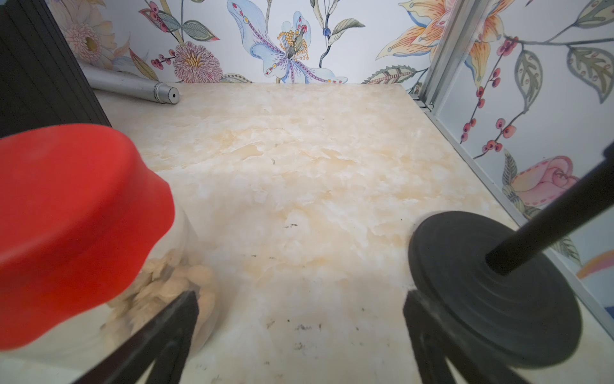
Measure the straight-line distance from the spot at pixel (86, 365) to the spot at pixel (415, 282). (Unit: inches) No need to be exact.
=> Approximately 8 in.
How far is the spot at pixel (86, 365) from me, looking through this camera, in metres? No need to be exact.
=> It's 0.10 m away.
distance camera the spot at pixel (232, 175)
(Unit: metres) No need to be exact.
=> It's roughly 0.26 m from the lens.
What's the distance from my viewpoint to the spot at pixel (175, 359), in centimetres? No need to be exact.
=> I'd estimate 8 cm.
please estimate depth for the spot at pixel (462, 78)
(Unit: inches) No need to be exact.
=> I'd say 15 in.
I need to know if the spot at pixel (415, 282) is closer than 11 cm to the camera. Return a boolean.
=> False
